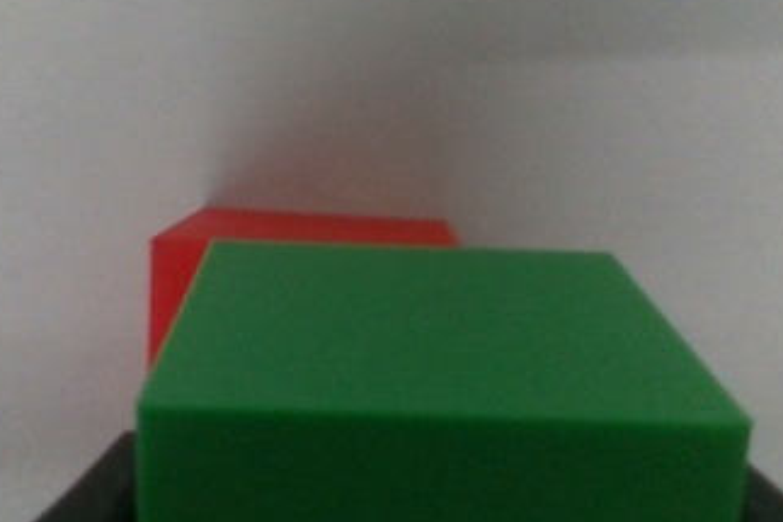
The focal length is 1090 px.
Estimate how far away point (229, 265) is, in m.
0.136
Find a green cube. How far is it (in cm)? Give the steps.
Location: (444, 433)
Edges: (139, 452), (745, 452)
Apparent size = 745 - 139 = 606 px
Actual size: about 5.3 cm
Depth = focal length * actual size / apparent size = 1090 * 5.3 / 606 = 9.5 cm
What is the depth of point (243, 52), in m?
0.214
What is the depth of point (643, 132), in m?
0.214
